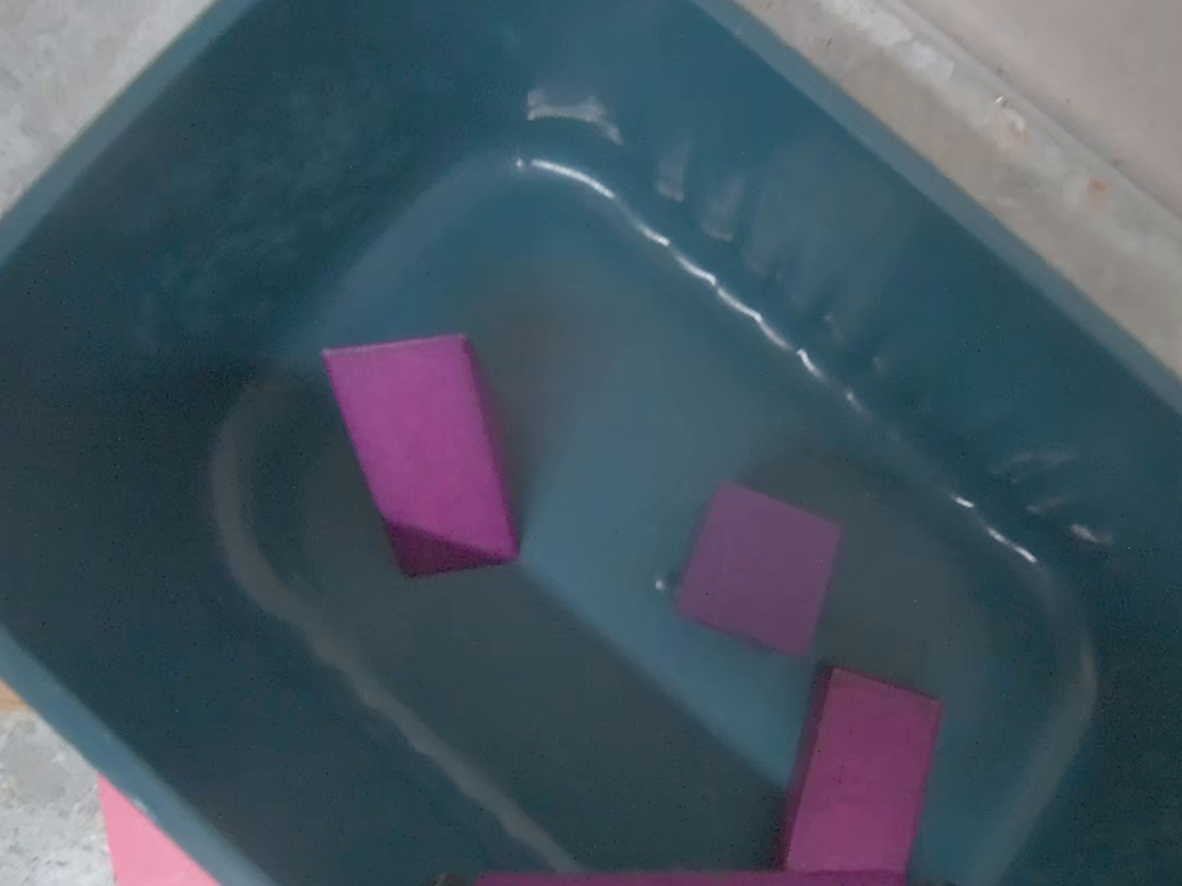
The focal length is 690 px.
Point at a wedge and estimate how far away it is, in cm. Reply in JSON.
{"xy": [425, 447], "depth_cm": 16.1}
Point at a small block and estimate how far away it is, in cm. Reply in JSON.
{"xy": [758, 565], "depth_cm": 15.6}
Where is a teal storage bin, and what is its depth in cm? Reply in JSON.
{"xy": [155, 217], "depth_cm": 13.3}
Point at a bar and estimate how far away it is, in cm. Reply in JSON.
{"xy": [863, 774], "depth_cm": 16.7}
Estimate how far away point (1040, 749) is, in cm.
18.4
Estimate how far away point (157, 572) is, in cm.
15.6
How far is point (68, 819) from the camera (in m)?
0.17
